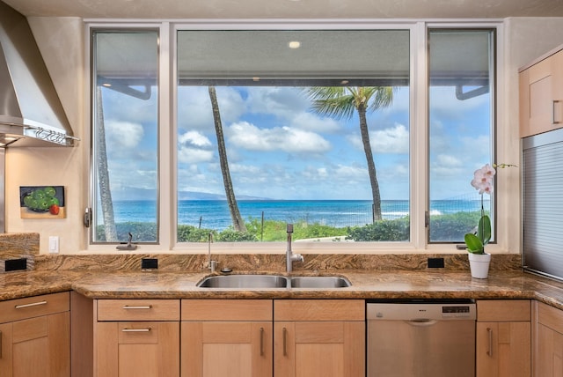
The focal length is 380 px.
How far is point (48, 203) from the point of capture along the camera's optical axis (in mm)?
2613

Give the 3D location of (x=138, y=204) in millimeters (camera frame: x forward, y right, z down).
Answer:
(2721, -1013, 115)

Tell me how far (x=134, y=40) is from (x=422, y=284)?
8.25 ft

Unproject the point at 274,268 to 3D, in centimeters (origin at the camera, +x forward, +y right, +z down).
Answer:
(262, -5, 54)

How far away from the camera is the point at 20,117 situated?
2074mm

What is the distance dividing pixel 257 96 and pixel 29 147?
161 centimetres

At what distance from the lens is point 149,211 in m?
2.72

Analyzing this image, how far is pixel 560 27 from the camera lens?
2633 mm

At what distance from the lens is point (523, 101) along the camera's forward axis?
2574 millimetres

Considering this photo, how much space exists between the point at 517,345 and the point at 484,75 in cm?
180

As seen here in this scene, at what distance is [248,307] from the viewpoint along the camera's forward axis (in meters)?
2.06

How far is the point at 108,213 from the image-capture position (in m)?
2.73

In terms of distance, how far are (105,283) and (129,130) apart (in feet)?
3.54

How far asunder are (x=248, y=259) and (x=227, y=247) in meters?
0.20

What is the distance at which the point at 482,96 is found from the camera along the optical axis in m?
2.73

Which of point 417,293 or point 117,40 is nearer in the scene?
point 417,293

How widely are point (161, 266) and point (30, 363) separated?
865 mm

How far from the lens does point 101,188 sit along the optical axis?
2730 mm

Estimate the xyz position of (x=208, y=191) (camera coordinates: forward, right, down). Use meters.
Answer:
(2.77, -0.52, 0.02)

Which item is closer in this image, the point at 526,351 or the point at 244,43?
the point at 526,351

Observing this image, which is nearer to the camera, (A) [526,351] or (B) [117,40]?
(A) [526,351]
